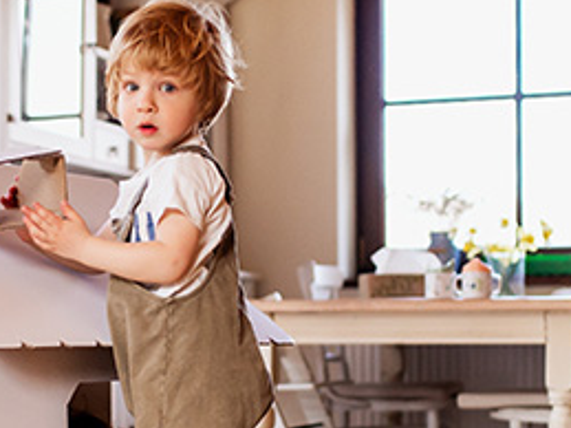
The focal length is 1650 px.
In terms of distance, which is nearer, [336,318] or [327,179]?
[336,318]

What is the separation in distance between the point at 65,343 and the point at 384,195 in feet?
14.5

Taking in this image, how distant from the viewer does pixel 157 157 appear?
178 cm

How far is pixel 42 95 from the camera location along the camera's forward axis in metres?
4.14

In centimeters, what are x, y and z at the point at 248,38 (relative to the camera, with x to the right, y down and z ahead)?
(-13, -62, 587)

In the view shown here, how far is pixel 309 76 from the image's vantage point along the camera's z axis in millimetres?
5783

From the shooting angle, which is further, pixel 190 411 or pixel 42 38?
pixel 42 38

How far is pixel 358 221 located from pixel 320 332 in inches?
84.5

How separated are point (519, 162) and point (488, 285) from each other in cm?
165

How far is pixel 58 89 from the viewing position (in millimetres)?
4241

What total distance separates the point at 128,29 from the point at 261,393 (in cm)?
41

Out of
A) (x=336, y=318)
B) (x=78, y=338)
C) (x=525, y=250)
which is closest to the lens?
(x=78, y=338)

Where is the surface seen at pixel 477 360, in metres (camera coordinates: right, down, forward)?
(0.65, 0.50, 5.71)

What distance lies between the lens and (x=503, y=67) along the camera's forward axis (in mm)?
5857

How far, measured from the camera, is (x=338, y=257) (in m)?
5.75

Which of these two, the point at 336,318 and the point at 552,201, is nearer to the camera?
the point at 336,318

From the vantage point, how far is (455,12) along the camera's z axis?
593cm

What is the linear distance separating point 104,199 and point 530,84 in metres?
3.94

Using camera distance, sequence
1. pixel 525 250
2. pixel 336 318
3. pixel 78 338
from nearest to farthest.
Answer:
1. pixel 78 338
2. pixel 336 318
3. pixel 525 250

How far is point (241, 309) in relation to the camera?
1.76 meters

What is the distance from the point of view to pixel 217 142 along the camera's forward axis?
18.8ft

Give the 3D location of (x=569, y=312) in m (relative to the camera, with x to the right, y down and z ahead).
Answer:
(0.62, 0.22, 3.72)

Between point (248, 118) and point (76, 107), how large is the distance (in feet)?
5.12
